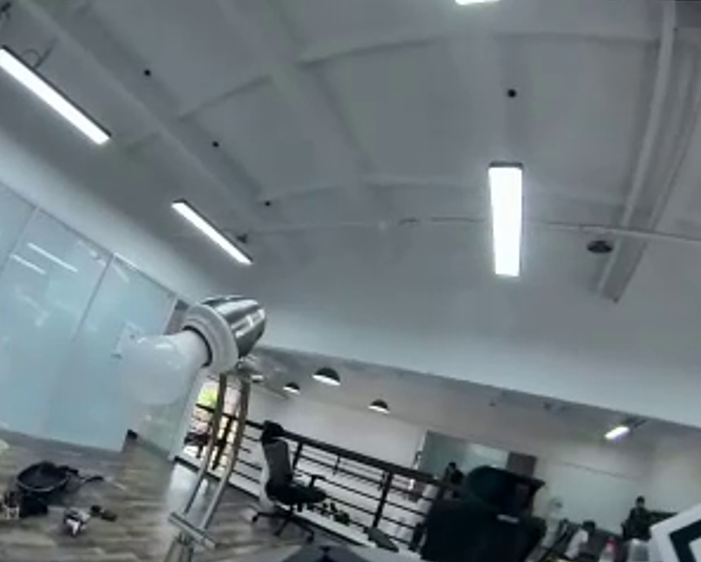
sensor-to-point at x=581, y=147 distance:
2.69m.
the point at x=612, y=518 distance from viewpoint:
4.43m.
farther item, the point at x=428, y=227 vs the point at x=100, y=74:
The point at x=428, y=227.
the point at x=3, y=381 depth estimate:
2.73m.
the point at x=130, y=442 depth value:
4.70m.
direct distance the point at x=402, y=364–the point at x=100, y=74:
4.51m.
